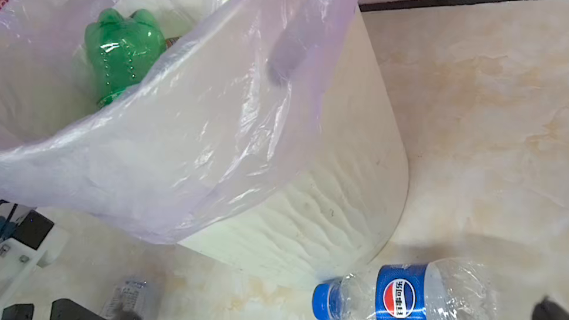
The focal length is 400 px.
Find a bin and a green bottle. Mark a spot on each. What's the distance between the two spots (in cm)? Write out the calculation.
Bin: at (244, 158), depth ≈ 18.8 cm
Green bottle: at (124, 46), depth ≈ 32.7 cm
Offset in the image plane ≈ 14.8 cm
Depth offset = 32.7 - 18.8 = 13.9 cm
Total distance = √(offset in the image plane² + depth offset²) = √(14.8² + 13.9²) = 20.3 cm
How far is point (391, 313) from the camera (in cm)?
30.9
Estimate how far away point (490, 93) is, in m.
0.45
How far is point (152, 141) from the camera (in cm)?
17.2
